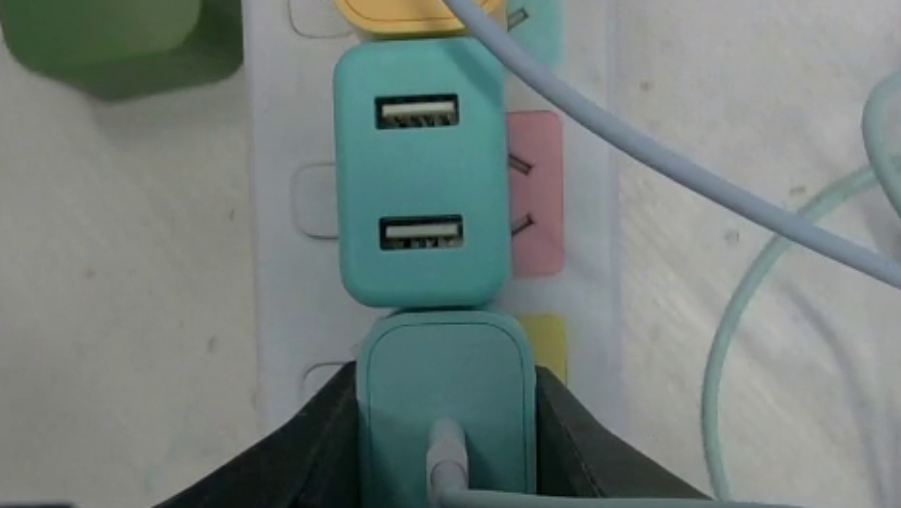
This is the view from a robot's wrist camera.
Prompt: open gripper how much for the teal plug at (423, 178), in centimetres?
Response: About 2.5 centimetres.

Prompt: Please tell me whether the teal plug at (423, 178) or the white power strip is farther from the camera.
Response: The white power strip.

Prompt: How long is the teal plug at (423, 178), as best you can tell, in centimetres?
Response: About 4.0 centimetres.

